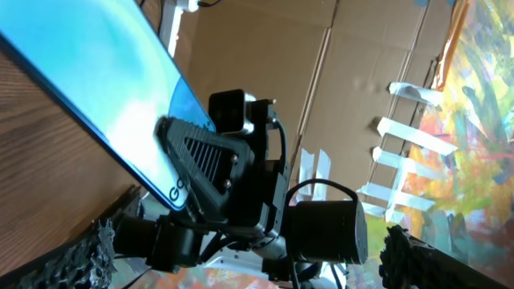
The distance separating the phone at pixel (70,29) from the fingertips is five inches.
